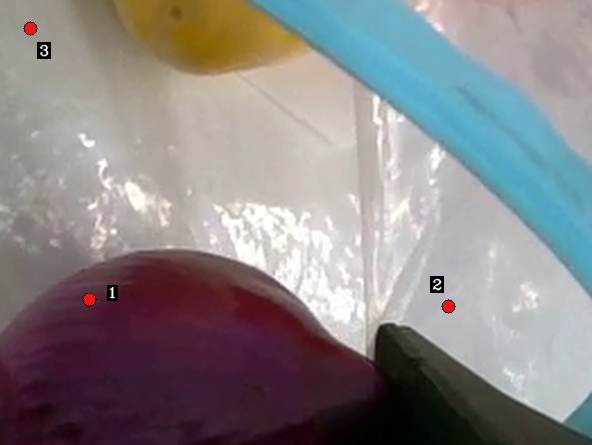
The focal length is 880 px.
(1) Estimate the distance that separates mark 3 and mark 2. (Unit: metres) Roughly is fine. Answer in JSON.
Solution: {"estimate_m": 0.13}
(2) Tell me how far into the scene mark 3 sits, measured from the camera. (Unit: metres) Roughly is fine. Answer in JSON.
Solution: {"estimate_m": 0.17}
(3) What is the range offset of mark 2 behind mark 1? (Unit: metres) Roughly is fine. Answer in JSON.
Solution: {"estimate_m": 0.13}
